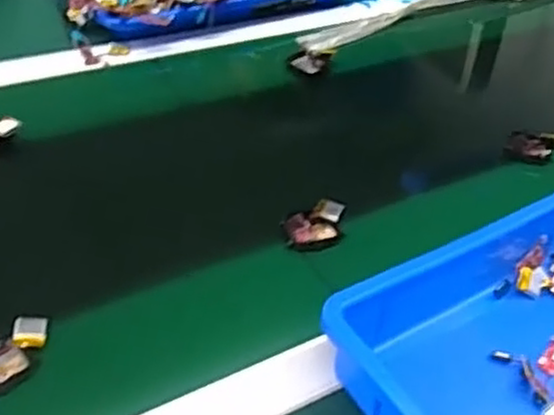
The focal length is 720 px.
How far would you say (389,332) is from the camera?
48.9cm

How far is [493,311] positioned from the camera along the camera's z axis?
1.721ft

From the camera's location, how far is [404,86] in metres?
2.318

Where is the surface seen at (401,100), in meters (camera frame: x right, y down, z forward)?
(0.417, -0.357, 2.321)

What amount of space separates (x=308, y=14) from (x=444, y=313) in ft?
1.581

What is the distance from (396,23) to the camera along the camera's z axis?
872mm

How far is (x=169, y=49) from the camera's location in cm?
78.6

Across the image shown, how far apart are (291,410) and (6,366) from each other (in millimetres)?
181

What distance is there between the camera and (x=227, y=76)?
2.724 ft

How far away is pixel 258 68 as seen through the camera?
84.7 cm

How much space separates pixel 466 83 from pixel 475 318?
76.33 inches

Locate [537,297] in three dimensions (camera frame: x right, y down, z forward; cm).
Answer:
(19.8, 6.8, 53.6)

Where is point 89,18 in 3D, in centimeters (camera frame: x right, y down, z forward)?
(-19.8, -20.4, 77.1)

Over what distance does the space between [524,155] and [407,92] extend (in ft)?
5.517

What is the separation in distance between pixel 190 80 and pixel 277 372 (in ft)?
1.392

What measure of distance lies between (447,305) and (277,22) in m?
0.457

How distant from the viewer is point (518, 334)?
50.9cm

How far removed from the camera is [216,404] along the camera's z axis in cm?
46.9
